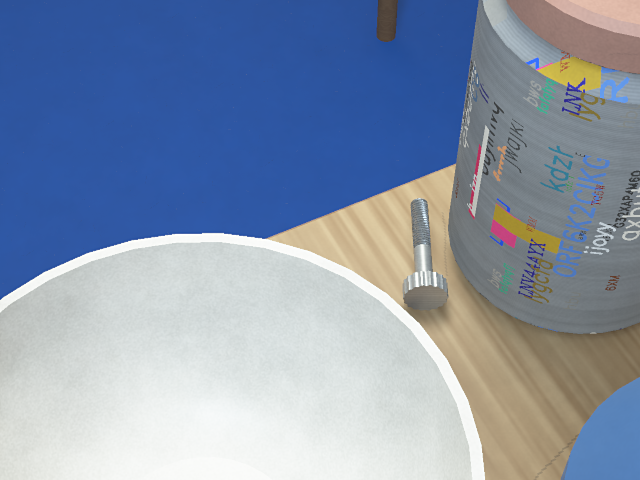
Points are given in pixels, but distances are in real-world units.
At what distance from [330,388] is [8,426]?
0.295 feet

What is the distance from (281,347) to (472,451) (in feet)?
0.244

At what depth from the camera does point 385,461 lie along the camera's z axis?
1.005 feet

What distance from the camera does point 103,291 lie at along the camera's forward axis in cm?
31.4

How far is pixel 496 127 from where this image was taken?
0.303 meters

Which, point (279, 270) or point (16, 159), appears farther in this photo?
point (16, 159)

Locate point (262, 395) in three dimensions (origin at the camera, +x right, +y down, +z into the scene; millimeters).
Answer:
(-17, 46, 328)

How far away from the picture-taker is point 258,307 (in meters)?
0.321

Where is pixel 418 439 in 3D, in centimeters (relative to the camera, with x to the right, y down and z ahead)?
(2.6, 5.3, 29.7)

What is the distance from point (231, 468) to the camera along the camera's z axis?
323mm

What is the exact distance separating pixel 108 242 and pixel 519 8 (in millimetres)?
1165

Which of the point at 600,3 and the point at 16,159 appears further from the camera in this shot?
the point at 16,159

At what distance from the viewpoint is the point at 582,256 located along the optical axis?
317 millimetres

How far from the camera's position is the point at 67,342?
315mm

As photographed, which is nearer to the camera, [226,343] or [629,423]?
[629,423]

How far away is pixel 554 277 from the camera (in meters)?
0.328

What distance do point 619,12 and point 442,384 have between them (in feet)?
0.330

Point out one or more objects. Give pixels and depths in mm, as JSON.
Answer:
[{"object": "bolt", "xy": [423, 280], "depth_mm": 351}]
